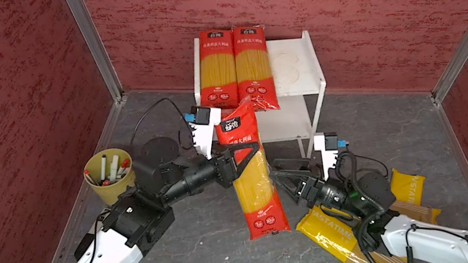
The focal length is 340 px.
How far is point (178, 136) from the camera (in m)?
0.591
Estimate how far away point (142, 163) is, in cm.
49.4
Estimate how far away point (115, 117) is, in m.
1.203
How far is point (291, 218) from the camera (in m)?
0.924
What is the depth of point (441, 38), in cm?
108.8
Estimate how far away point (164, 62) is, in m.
1.164
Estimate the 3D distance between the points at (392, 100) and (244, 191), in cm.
79.0
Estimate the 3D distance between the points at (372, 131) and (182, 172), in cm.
77.0
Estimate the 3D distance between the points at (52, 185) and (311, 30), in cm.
86.0
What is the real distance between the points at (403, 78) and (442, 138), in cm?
25.2
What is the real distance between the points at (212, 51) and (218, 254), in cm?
51.5
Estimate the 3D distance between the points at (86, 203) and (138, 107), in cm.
36.8
